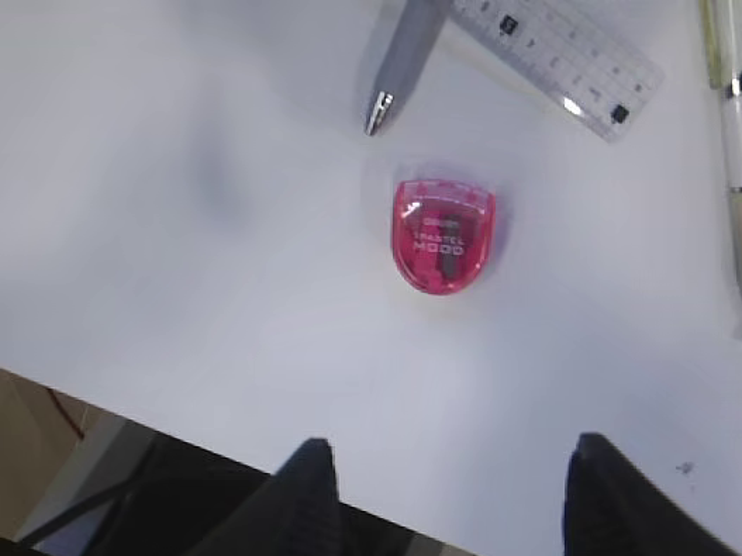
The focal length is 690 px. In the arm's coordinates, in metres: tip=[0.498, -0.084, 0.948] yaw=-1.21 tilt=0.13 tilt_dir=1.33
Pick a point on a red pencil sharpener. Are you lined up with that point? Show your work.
Red pencil sharpener: pixel (442, 228)
Going straight down, the gripper lands at: (480, 252)
Gap right in the picture ~ -0.013 m
Gap up in the picture ~ 0.008 m
Picture right, in the arm's axes = (cos(yaw), sin(yaw)) = (cos(-1.21), sin(-1.21)) = (0.353, -0.936)
Picture up, in the arm's axes = (-sin(yaw), cos(yaw)) = (0.936, 0.353)
Move = gap right * picture right + gap up * picture up = -0.013 * (0.353, -0.936) + 0.008 * (0.936, 0.353) = (0.003, 0.015) m
Target = tip + move = (0.498, -0.084) + (0.003, 0.015) = (0.501, -0.069) m
Length of the move = sqrt(0.003**2 + 0.015**2) = 0.015 m
Lined up (within 0.02 m)? 0.015 < 0.02, so yes
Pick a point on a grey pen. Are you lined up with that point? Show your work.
Grey pen: pixel (411, 48)
Going straight down, the gripper lands at: (480, 252)
Gap right in the picture ~ -0.026 m
Gap up in the picture ~ 0.067 m
Picture right, in the arm's axes = (cos(yaw), sin(yaw)) = (cos(-1.21), sin(-1.21)) = (0.353, -0.936)
Picture up, in the arm's axes = (-sin(yaw), cos(yaw)) = (0.936, 0.353)
Move = gap right * picture right + gap up * picture up = -0.026 * (0.353, -0.936) + 0.067 * (0.936, 0.353) = (0.054, 0.048) m
Target = tip + move = (0.498, -0.084) + (0.054, 0.048) = (0.552, -0.036) m
Length of the move = sqrt(0.054**2 + 0.048**2) = 0.072 m
Lined up (within 0.02 m)? 0.072 >= 0.02, so no
